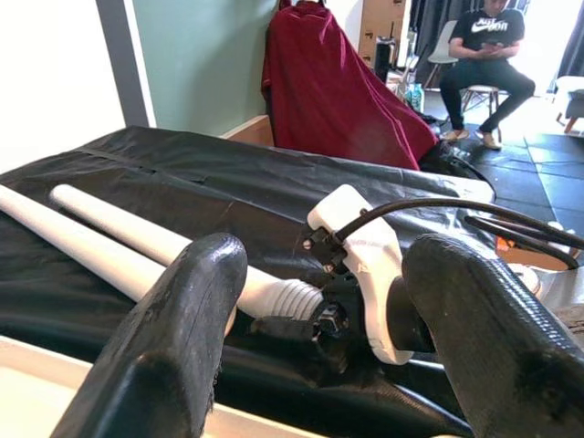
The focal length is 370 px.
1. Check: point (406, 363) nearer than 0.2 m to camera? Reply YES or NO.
NO
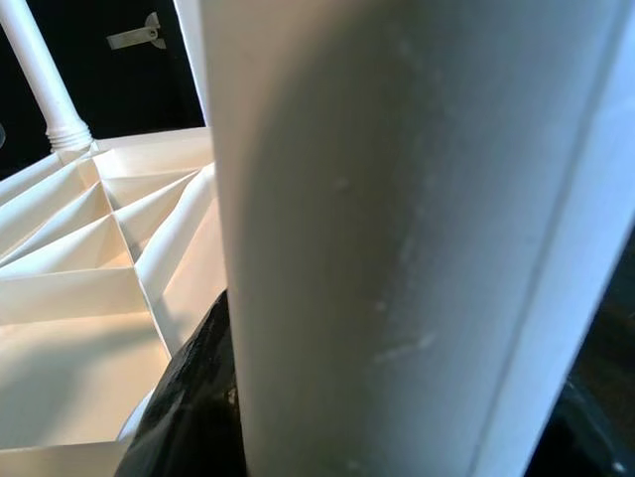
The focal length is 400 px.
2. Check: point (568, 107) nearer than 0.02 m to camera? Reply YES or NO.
NO
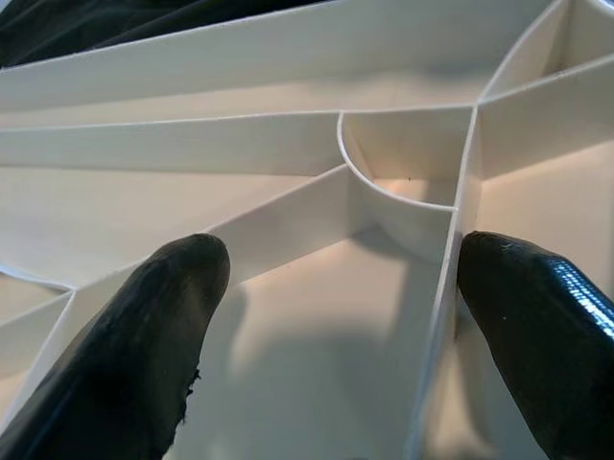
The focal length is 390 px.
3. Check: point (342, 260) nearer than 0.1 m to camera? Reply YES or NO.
NO
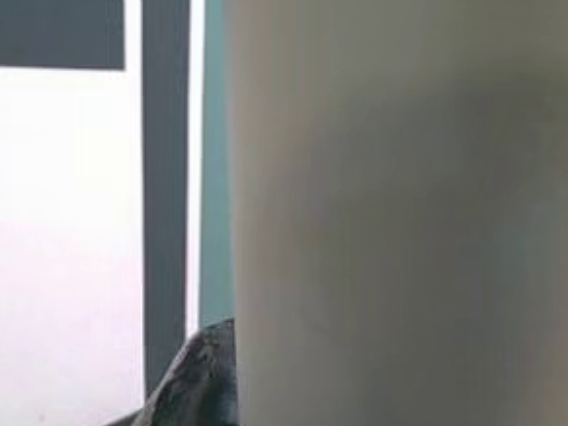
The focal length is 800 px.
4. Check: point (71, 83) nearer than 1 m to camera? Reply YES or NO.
YES
